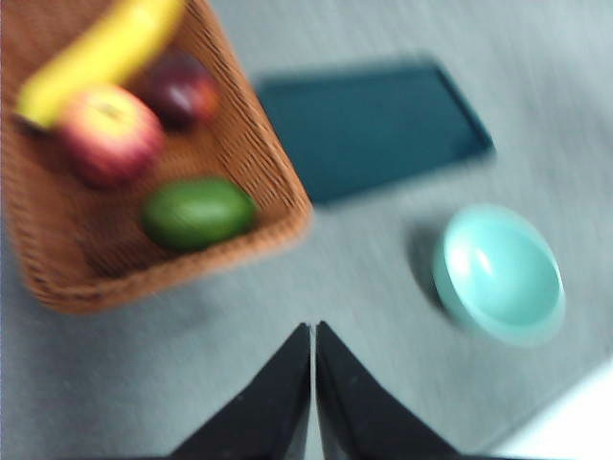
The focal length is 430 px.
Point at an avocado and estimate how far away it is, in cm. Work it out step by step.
Pixel: (197, 212)
Opposite edges: (144, 226), (253, 202)
Span in pixels = √((253 − 144)² + (226 − 202)²) = 112 px
Actual span ≈ 8.2 cm
Depth = focal length × actual span ÷ span in pixels = 430 × 8.2 ÷ 112 = 31.5 cm
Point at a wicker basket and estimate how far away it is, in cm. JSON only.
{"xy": [274, 153], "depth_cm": 36.1}
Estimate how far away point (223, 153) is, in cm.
40.3
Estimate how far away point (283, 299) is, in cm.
37.2
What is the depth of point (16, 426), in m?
0.283
